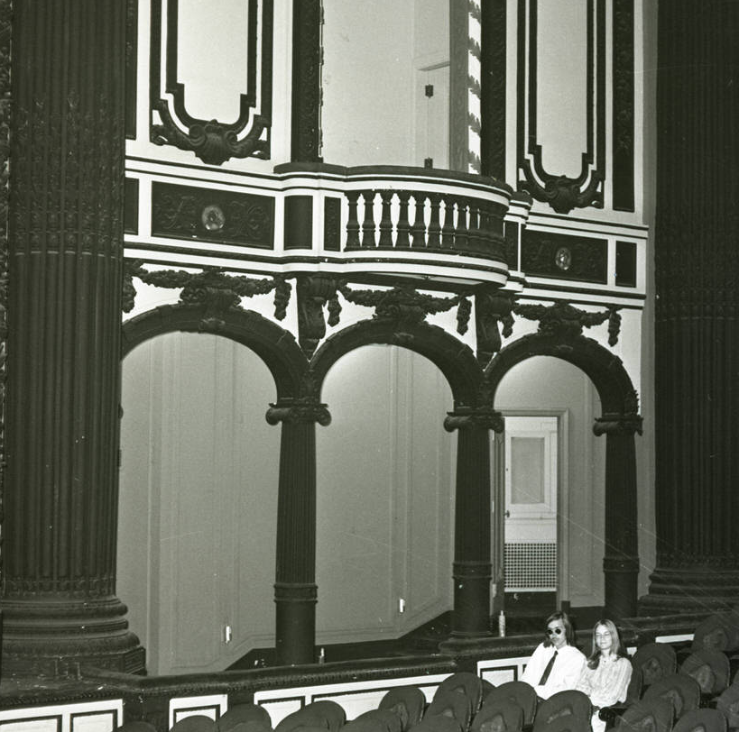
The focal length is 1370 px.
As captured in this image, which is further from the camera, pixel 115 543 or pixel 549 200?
pixel 549 200

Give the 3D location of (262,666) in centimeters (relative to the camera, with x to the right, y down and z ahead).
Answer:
(-85, 240, 1093)

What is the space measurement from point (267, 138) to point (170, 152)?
2.67 feet

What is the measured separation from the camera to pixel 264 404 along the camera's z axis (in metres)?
12.2

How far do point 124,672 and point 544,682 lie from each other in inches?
94.9

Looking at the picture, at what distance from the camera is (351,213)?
10.0 metres

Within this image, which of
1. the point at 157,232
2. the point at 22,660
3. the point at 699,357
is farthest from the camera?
the point at 699,357

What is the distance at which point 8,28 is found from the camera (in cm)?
824

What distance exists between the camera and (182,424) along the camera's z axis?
11.6 metres

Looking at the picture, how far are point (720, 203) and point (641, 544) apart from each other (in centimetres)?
299

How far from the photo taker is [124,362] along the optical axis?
37.0 feet

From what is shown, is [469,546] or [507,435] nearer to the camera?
[469,546]

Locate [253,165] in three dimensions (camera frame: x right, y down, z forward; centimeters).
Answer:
(-84, -146, 1001)

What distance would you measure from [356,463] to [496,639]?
123 inches

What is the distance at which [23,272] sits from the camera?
8.14 meters

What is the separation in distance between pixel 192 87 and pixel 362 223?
1.52 metres

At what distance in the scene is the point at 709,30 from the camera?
1141cm

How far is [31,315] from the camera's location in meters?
8.10

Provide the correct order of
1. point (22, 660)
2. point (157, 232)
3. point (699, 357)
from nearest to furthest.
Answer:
point (22, 660) < point (157, 232) < point (699, 357)

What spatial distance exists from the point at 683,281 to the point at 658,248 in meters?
0.47

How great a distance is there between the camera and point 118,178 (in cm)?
837

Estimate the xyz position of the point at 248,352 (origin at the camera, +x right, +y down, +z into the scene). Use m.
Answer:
(-1.05, -0.11, 12.05)

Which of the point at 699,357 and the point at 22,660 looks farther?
the point at 699,357
